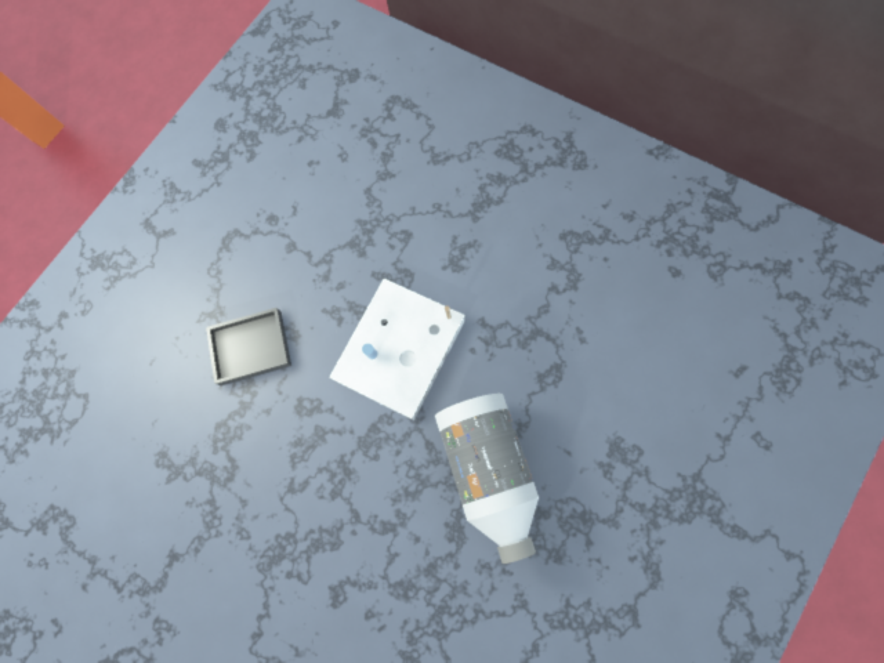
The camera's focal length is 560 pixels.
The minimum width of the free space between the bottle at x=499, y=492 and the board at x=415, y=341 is 2.5 centimeters.
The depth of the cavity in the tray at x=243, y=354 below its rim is 1.0 centimeters.
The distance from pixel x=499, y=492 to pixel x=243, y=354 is 30.1 centimeters.
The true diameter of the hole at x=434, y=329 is 1.1 centimeters.
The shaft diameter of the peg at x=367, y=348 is 1.2 centimeters.
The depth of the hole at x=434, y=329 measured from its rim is 1.0 centimeters.
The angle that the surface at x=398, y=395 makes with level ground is 0 deg.
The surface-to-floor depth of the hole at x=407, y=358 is 0.6 centimeters.
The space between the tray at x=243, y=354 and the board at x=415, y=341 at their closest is 4.7 centimeters.
